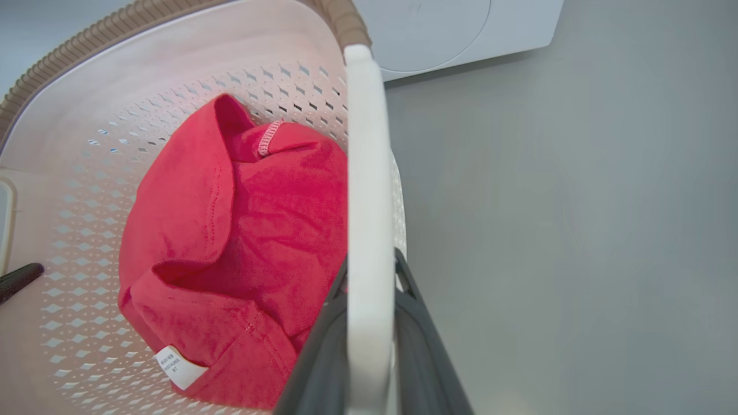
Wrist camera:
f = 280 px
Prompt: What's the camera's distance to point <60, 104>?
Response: 16.5 centimeters.

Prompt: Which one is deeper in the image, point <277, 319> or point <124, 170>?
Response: Point <124, 170>.

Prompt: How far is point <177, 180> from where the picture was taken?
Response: 18.1 centimeters.

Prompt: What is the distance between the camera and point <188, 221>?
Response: 17.3 centimeters.

